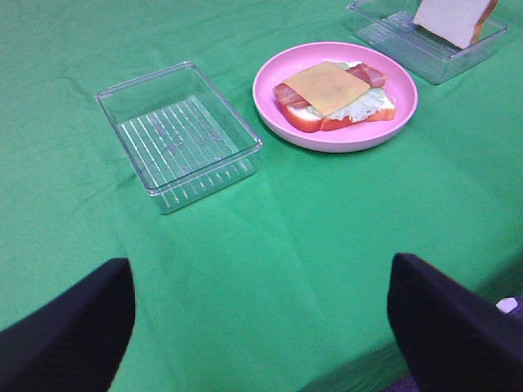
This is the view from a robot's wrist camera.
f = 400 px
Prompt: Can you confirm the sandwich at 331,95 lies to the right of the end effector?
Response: Yes.

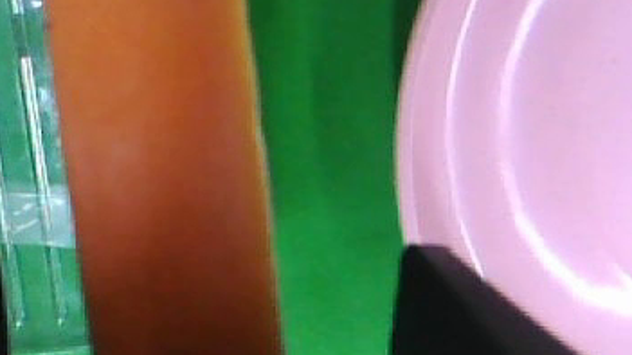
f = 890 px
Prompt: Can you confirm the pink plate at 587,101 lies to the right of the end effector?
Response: Yes.

